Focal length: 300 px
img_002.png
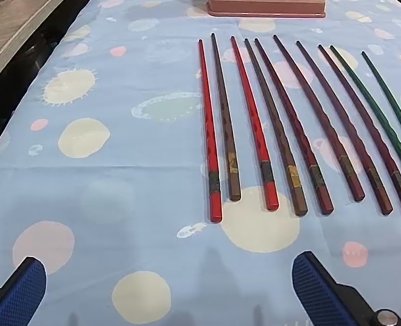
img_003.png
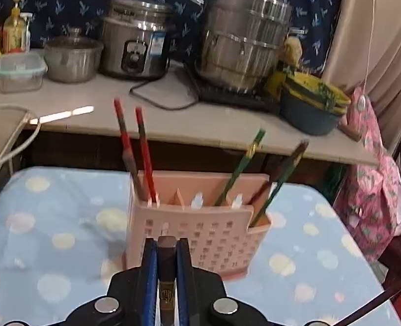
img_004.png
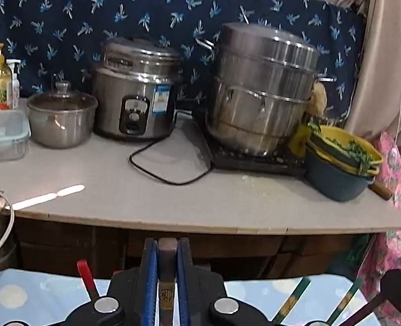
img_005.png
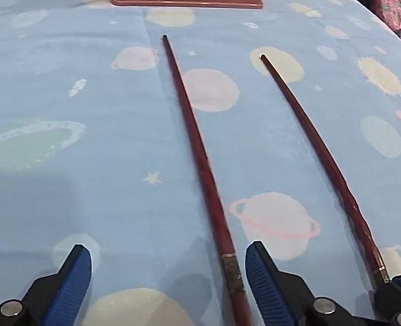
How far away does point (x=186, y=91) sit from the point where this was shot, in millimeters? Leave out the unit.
216
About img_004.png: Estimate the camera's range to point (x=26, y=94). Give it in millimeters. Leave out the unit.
961
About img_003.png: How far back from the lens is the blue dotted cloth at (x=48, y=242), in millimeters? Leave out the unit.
395
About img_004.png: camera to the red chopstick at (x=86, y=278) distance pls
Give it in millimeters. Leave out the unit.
187
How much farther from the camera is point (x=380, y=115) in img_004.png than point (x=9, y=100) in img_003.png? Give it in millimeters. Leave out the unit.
412
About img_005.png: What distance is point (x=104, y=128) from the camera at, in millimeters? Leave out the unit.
184
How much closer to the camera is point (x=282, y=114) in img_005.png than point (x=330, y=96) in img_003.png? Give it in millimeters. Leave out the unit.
605
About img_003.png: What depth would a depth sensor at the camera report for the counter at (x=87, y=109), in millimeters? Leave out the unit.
700
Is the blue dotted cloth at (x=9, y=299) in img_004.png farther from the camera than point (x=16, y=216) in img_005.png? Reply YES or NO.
YES
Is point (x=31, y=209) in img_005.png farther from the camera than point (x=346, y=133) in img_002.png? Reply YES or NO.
NO
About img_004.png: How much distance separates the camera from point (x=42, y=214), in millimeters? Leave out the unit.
487
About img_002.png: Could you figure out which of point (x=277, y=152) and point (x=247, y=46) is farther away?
point (x=247, y=46)
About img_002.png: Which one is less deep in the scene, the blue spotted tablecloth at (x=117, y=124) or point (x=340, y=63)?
blue spotted tablecloth at (x=117, y=124)
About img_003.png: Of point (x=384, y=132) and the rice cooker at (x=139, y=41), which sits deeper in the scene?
point (x=384, y=132)
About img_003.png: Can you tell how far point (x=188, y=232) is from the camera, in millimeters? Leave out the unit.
341
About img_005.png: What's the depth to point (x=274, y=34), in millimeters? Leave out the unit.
296
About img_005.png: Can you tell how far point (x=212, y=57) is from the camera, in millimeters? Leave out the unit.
249
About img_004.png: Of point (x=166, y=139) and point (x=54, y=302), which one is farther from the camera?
point (x=166, y=139)
